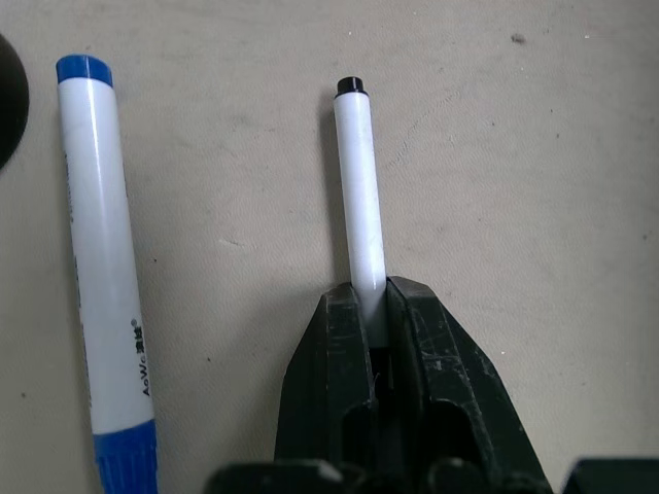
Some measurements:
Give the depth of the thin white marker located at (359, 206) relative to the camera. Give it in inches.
I'd estimate 3.8 in.

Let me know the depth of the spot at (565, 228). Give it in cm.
I'd say 10.9 cm.

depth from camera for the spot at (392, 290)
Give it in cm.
Depth: 9.1 cm.

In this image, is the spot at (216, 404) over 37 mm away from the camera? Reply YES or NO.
YES

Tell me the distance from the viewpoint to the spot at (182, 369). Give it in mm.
Around 93 mm.

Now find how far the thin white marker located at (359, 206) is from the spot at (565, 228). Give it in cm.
I get 5.8 cm.

